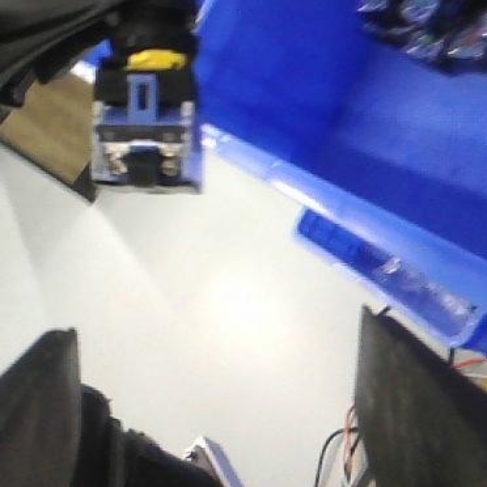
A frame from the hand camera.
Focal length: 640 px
Q: Is the blue bin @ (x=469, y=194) beyond where the jaws end up after a 10 cm advance along their pointing direction? Write 1 for yes and 0 for no.
A: 1
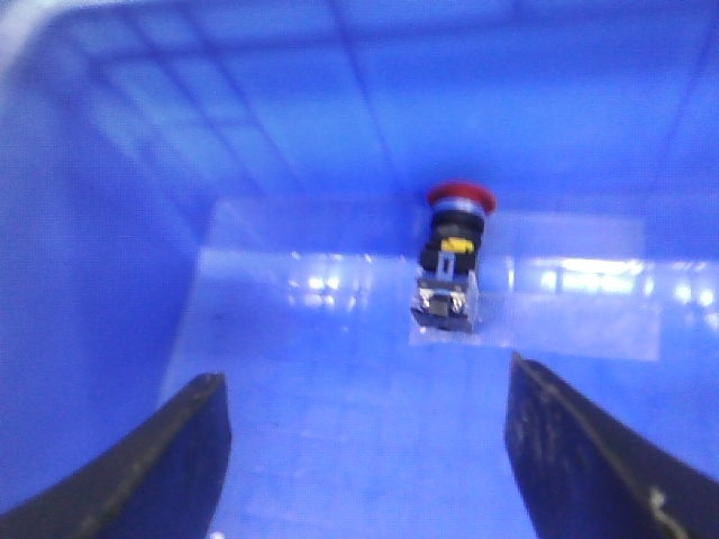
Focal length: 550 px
Q: Is the blue bin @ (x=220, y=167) beyond where the jaws end up after a 10 cm advance along their pointing direction? Write 1 for yes and 0 for no.
A: 1
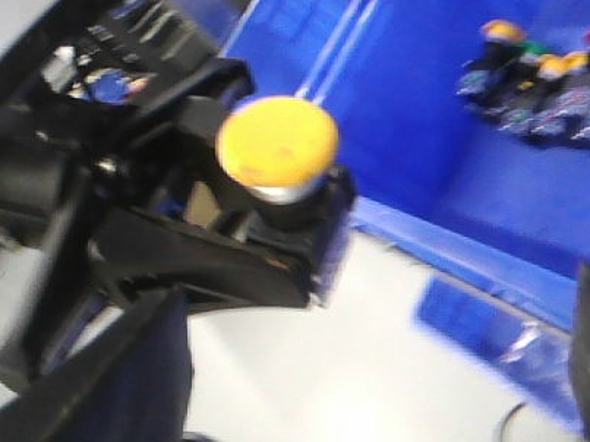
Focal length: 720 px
Q: Is the yellow button @ (x=277, y=141) beyond where the jaws end up after a 27 cm advance along their pointing direction? Write 1 for yes and 0 for no.
A: 0
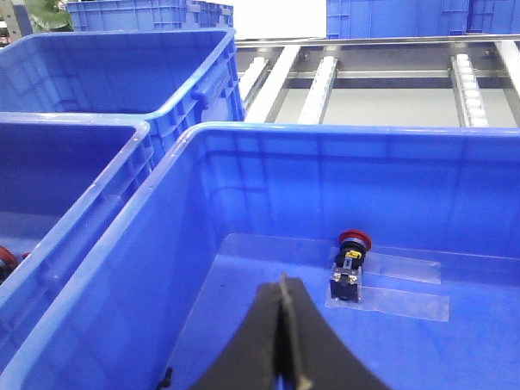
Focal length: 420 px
Q: Is the blue bin @ (x=247, y=204) beyond where the jaws end up after a 60 cm advance along their pointing direction? Write 1 for yes and 0 for no.
A: 0
